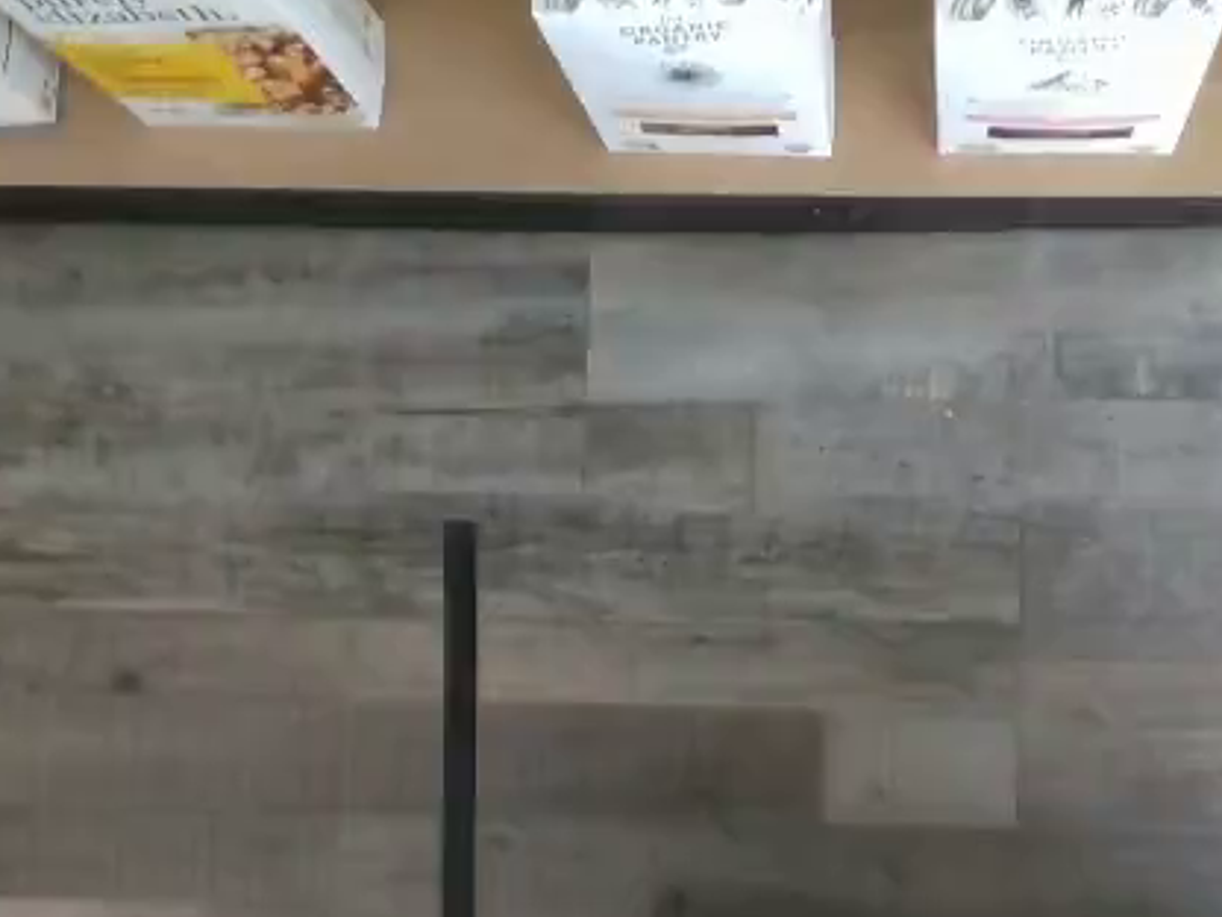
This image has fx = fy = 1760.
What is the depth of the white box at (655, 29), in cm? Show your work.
True size ≈ 12.6 cm
Edges: (541, 29), (829, 29)
Size in pixels = 829 - 541 = 288 px
Distance = focal length × true size / size in pixels = 1760 × 12.6 / 288 = 77.0 cm
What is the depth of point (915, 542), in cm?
98.0
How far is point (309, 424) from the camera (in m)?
1.026
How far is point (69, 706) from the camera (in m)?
1.033
